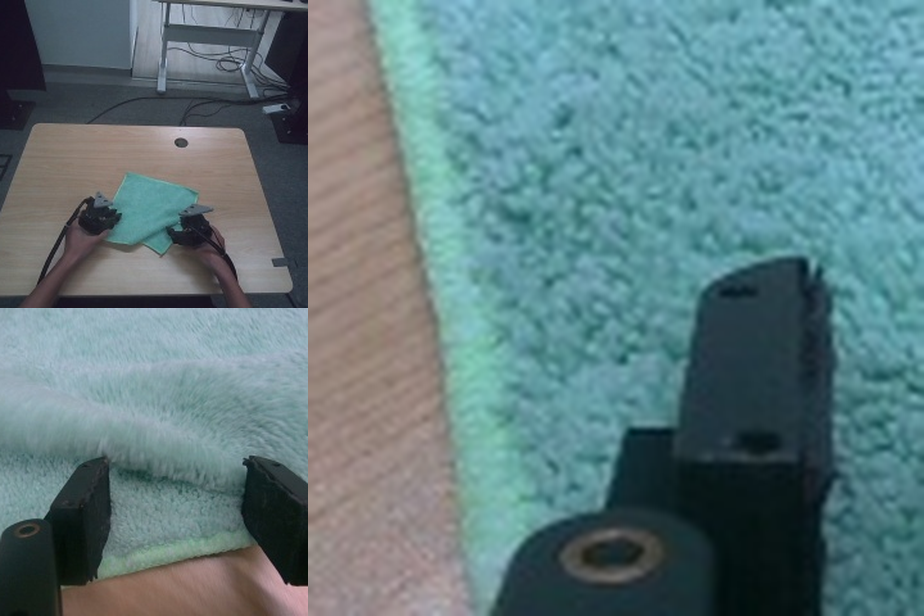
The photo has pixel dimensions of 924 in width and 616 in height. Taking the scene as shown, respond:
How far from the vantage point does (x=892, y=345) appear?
0.342ft

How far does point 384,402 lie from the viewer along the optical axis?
0.118 m

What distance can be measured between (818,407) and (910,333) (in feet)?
0.069

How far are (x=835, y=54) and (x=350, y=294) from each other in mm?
53

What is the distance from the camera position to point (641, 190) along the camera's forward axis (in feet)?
0.379

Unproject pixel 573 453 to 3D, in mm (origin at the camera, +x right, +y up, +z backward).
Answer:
(-3, -12, -102)

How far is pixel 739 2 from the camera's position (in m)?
0.130

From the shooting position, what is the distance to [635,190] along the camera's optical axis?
0.115m

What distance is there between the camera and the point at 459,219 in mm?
121

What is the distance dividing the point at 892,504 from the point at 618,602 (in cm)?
3.5

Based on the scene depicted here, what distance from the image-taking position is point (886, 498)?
0.318 ft

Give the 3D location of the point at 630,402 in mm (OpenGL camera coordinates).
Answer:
(2, -8, -103)

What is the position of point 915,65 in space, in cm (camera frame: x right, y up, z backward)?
(3.1, 2.5, -12.5)

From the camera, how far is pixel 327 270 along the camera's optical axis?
0.125 metres

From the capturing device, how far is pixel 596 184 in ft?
0.381

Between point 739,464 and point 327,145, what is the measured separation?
7.1 centimetres
